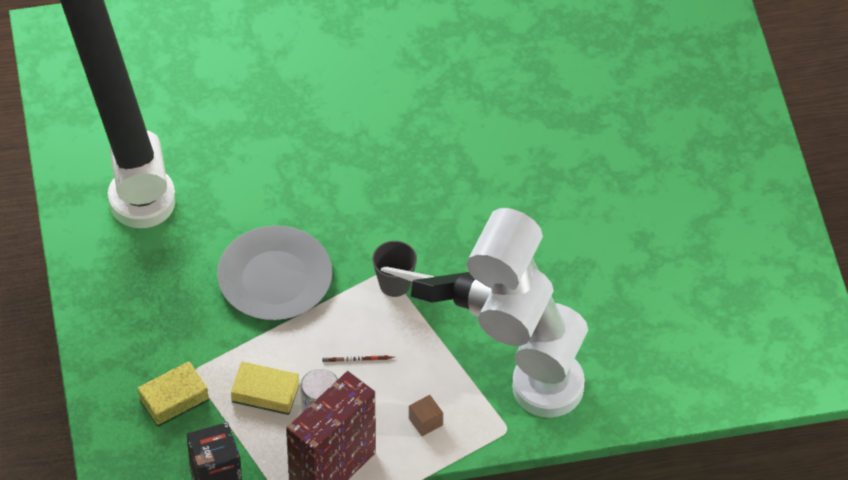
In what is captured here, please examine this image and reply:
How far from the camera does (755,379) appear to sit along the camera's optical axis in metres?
5.298

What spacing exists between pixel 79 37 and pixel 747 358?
1259 mm

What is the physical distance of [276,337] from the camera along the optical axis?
5339mm

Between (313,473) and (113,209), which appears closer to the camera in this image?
(313,473)

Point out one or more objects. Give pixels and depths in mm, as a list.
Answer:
- sponge [173, 394]: 5226 mm
- plate [274, 272]: 5415 mm

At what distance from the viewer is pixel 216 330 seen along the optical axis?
534.8 centimetres

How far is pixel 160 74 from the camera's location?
5.671m

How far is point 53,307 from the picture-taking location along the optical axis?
211.56 inches

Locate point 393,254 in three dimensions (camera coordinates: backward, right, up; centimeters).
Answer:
(-538.5, -5.3, -2.5)

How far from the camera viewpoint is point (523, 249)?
498.1cm

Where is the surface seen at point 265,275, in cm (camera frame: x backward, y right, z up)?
(-541.1, -27.5, -6.2)

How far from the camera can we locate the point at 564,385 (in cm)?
523.2

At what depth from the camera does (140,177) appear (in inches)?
211.17

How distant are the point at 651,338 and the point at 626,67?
0.593 meters

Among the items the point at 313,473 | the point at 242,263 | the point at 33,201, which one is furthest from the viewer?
the point at 33,201

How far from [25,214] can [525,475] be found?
3.845 feet

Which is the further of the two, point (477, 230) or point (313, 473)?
point (477, 230)

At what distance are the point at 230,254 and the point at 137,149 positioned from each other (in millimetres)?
254
